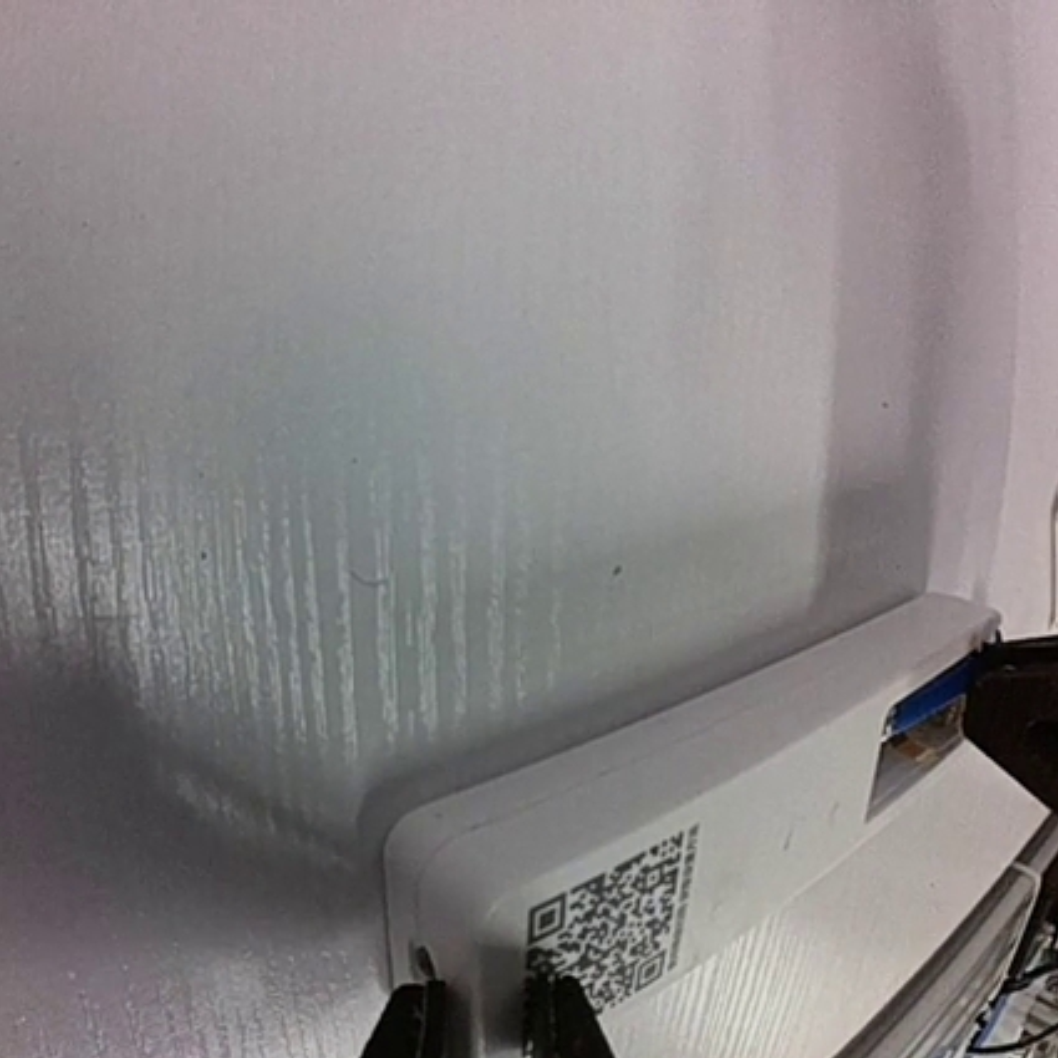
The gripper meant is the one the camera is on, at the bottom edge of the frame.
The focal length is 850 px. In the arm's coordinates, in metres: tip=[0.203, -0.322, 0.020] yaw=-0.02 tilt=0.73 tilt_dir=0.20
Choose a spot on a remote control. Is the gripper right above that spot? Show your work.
Remote control: at (710, 822)
Going straight down, the gripper lands at: (482, 1020)
Gap right in the picture ≈ 0.033 m
Gap up in the picture ≈ 0.018 m
Picture right, in the arm's axes = (cos(yaw), sin(yaw)) = (cos(-0.02), sin(-0.02)) = (1.000, -0.020)
Picture up, in the arm's axes = (-sin(yaw), cos(yaw)) = (0.020, 1.000)
Move = gap right * picture right + gap up * picture up = 0.033 * (1.000, -0.020) + 0.018 * (0.020, 1.000) = (0.033, 0.017) m
New position = tip + move = (0.203, -0.322) + (0.033, 0.017) = (0.236, -0.305) m
Length of the move = sqrt(0.033^2 + 0.017^2) = 0.037 m
Lined up (within 0.02 m)? 0.037 >= 0.02, so no
